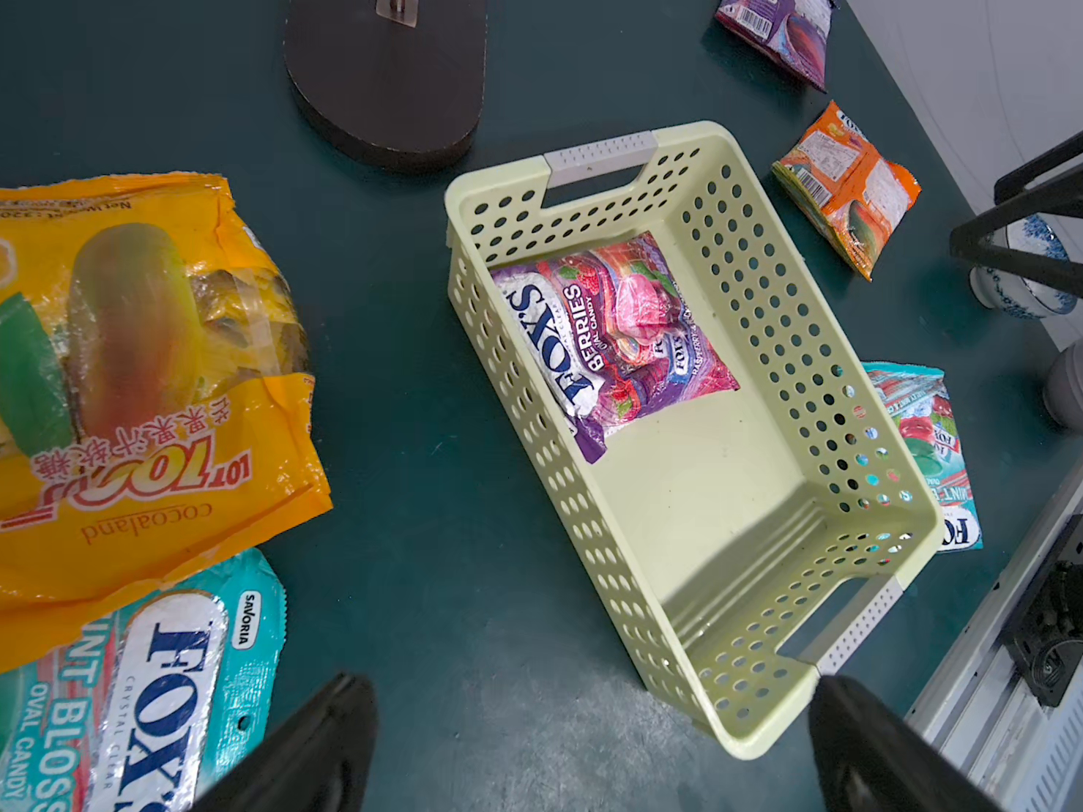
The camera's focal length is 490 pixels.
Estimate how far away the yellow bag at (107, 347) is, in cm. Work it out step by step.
Real size ≈ 16.8 cm
Opposite edges: (101, 178), (118, 608)
Size in pixels = sqrt((118 - 101)^2 + (608 - 178)^2) = 430 px
Distance = focal length * real size / size in pixels = 490 * 16.8 / 430 = 19.1 cm
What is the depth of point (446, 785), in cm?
24.4
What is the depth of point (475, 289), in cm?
26.1
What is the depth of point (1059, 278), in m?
0.23
